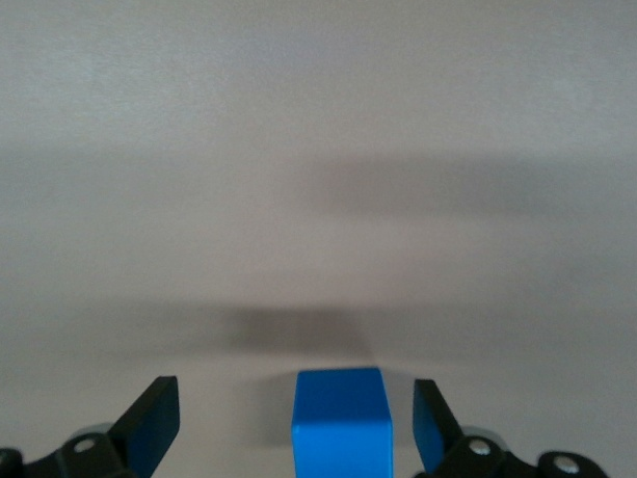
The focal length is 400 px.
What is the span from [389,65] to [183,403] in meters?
0.224

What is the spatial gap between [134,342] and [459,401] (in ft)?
0.650

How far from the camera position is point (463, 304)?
226 mm

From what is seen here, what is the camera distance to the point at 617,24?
0.188m

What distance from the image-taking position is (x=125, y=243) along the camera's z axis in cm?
21.8

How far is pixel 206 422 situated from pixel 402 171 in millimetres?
191

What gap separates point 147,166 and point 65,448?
0.139 m

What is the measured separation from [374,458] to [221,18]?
0.735 ft

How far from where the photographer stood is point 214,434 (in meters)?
0.250

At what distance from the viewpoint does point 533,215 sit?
0.698 ft

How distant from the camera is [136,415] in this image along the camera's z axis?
0.122 metres

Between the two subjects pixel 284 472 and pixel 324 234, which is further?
pixel 284 472

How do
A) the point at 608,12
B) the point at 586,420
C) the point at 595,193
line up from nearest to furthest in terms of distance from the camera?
the point at 608,12 → the point at 595,193 → the point at 586,420

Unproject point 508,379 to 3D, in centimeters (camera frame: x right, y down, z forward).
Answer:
(11.5, 8.6, 23.9)

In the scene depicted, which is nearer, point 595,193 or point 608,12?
point 608,12

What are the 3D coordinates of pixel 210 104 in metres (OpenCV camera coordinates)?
(-0.053, -0.066, 0.199)

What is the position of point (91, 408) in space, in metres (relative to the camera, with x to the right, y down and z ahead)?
(-0.139, 0.104, 0.246)

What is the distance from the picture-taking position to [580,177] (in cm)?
20.7

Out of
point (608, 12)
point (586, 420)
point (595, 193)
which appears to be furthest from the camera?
point (586, 420)

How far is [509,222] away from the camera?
0.701 feet

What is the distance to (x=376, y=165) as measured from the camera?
0.677ft

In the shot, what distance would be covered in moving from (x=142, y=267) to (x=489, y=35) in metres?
0.213

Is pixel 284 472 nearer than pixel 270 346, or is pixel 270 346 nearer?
pixel 270 346
